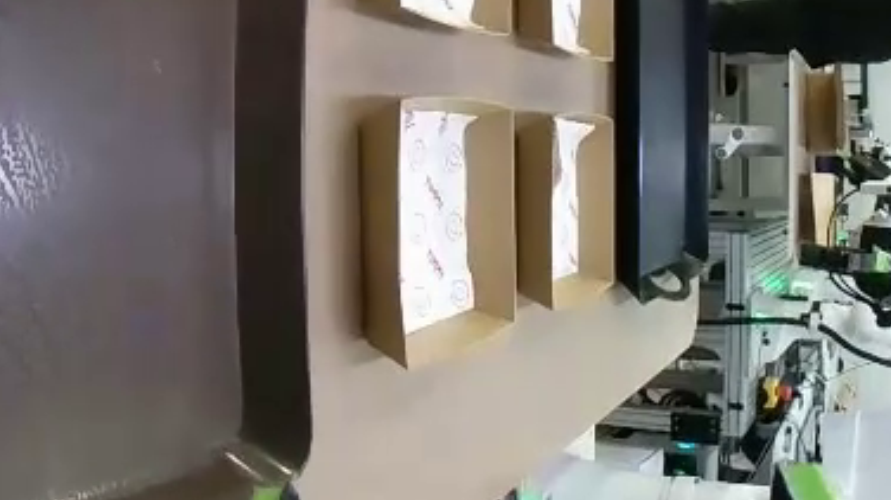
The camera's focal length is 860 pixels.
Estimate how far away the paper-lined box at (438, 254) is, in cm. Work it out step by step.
Physical span ≈ 15.5 cm
Edges: (435, 97), (441, 358)
Span in pixels = √((441 − 435)² + (358 − 97)²) = 261 px
Depth = focal length × physical span ÷ span in pixels = 860 × 15.5 ÷ 261 = 51.1 cm
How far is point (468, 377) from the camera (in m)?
0.579
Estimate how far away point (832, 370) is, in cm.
292.3
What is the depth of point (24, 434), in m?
0.258
